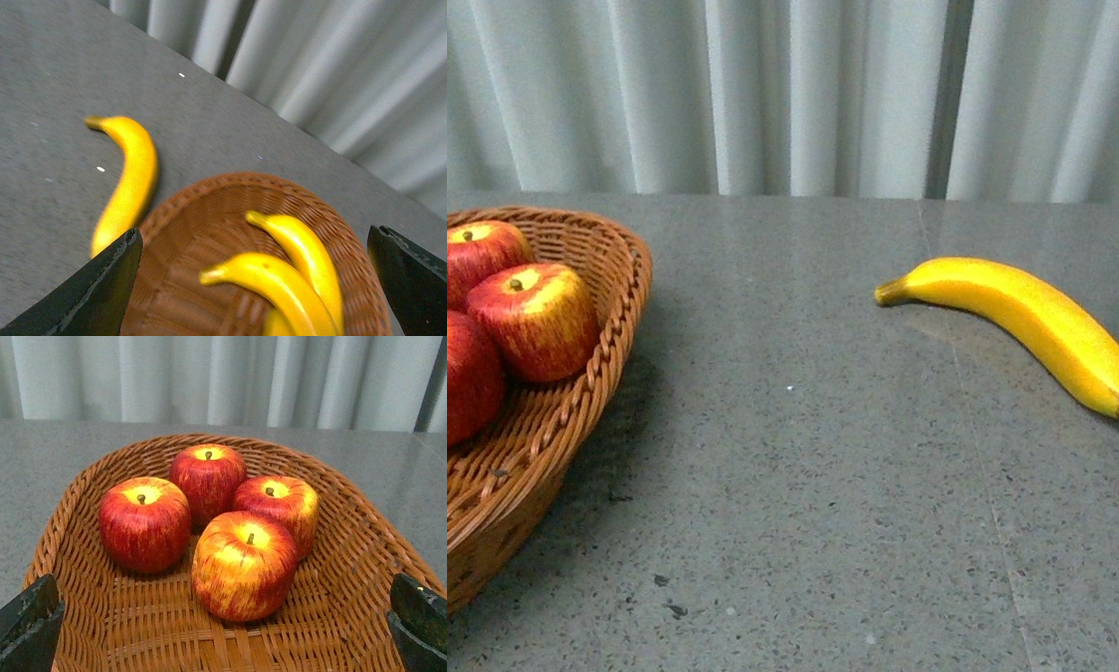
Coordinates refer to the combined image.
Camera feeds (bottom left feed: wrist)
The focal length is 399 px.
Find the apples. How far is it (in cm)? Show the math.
Location: (245, 563)
Opposite edges: (233, 621), (254, 513)
Apparent size = √((254 − 233)² + (621 − 513)²) = 110 px
Actual size ≈ 7.2 cm
Distance from the camera = focal length × actual size ÷ apparent size = 399 × 7.2 ÷ 110 = 26.1 cm
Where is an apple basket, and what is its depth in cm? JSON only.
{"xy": [78, 550], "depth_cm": 28.2}
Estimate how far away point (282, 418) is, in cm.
65.5
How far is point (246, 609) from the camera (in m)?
0.25
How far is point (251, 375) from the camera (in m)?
0.65
